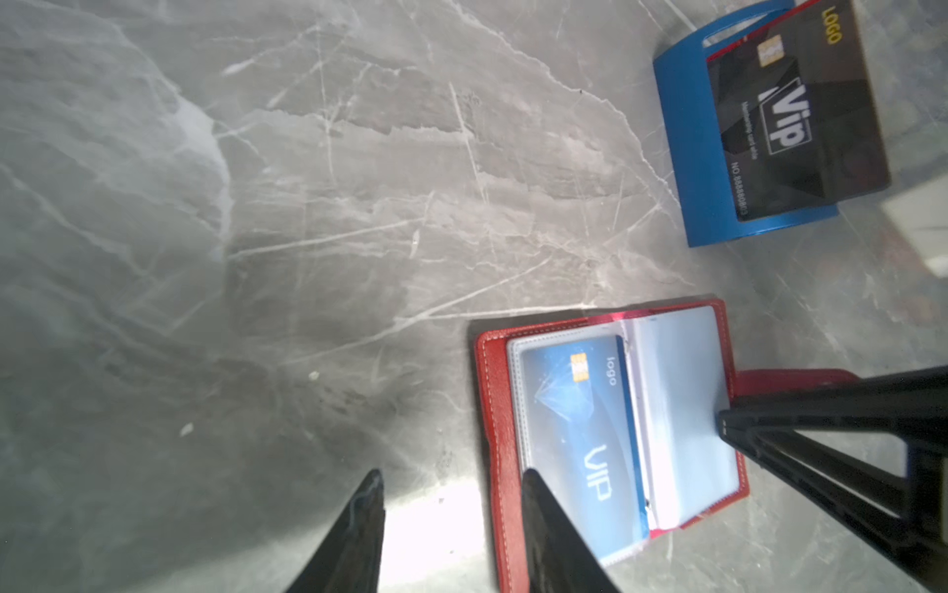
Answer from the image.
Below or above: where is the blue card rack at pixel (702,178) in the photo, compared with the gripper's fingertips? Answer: above
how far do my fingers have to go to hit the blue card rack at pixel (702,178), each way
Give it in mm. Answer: 134 right, 61 up, 128 forward
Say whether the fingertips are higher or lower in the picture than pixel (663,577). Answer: higher
